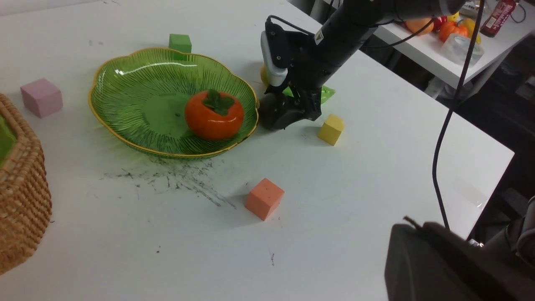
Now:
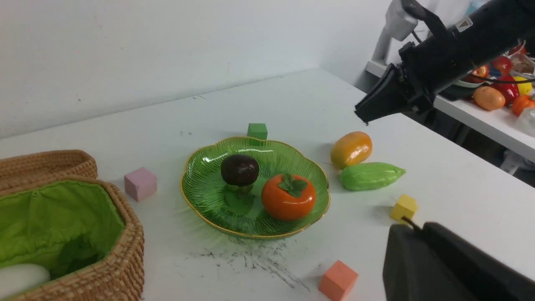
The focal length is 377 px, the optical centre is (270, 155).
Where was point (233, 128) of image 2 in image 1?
[151, 39]
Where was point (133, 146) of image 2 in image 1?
[31, 55]
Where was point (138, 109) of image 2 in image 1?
[37, 12]
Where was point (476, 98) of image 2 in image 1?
[407, 22]
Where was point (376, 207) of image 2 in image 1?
[305, 127]
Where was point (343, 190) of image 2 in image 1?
hidden
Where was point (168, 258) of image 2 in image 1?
[79, 179]
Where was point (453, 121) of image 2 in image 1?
[383, 45]
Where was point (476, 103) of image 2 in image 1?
[407, 27]
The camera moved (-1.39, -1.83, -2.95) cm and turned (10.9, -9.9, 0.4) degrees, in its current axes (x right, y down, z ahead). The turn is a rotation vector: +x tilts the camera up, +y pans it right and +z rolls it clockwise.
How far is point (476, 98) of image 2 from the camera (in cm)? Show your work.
Same point in image 1: (407, 22)
Lens distortion: small
Without the rotation = (407, 22) rotated by (-10.9, 9.9, -0.4) degrees = (477, 90)
Parallax in y = 90 - 98 = -8 px, too small to triangulate
Depth ~ 120.6 cm
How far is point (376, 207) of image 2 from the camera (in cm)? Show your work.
Same point in image 1: (305, 127)
Lens distortion: small
Without the rotation = (305, 127) rotated by (-10.9, 9.9, -0.4) degrees = (373, 199)
Parallax in y = 199 - 207 = -8 px, too small to triangulate
Depth ~ 71.8 cm
